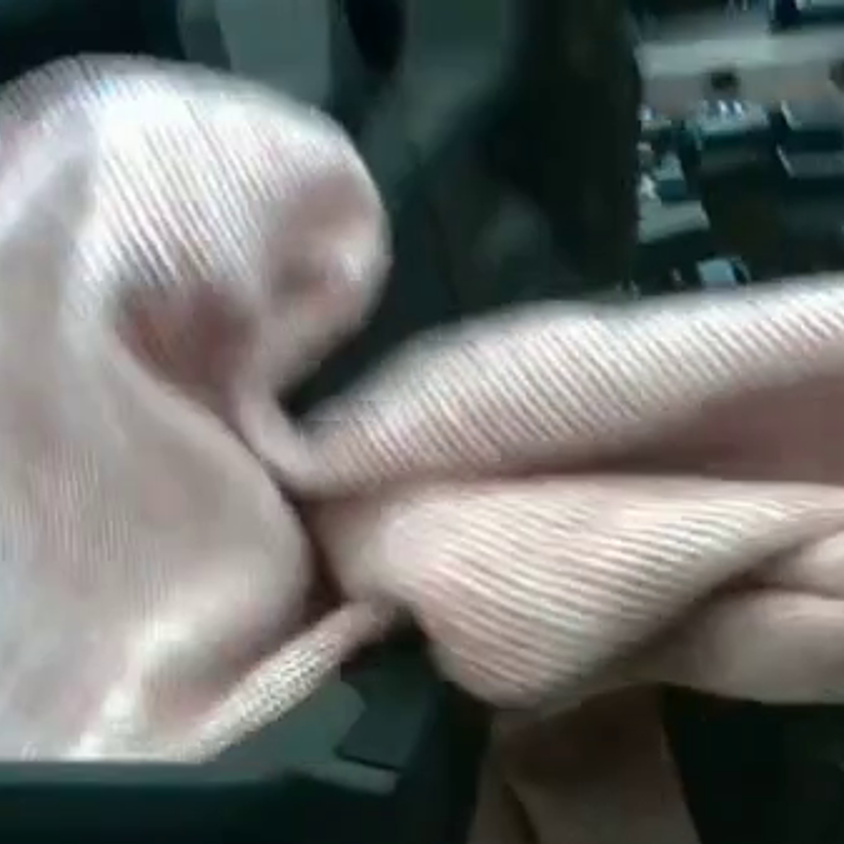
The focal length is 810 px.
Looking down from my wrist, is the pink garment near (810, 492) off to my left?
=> no
